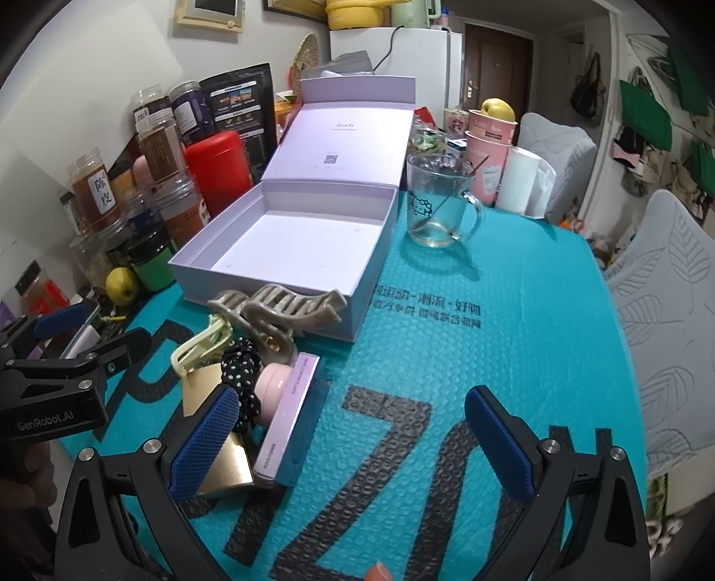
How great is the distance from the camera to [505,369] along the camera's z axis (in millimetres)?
221

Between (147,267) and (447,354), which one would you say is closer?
(447,354)

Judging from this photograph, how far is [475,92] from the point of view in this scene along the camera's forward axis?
2.487 m

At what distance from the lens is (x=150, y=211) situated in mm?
321

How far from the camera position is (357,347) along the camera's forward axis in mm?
249

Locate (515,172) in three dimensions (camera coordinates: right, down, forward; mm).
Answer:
(276, -224, 368)

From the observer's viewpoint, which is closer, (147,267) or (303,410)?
(303,410)

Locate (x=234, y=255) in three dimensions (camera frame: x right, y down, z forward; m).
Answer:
(-0.163, -0.068, 0.351)

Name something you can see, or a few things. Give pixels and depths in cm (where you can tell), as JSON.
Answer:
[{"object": "slim lavender carton", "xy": [293, 413], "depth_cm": 15.7}, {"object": "glass mug", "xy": [440, 207]}, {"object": "pink round compact", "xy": [275, 386], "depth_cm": 17.2}]

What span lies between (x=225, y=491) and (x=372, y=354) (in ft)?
0.547

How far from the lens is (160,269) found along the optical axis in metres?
0.299

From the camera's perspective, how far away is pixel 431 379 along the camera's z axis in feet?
0.728

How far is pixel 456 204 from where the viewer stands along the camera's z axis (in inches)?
11.65

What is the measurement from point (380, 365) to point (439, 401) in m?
0.060

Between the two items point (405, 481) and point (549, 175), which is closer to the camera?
point (405, 481)

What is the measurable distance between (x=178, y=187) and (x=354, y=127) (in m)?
0.298

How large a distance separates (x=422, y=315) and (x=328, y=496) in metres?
0.189

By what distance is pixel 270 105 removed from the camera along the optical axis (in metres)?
0.393
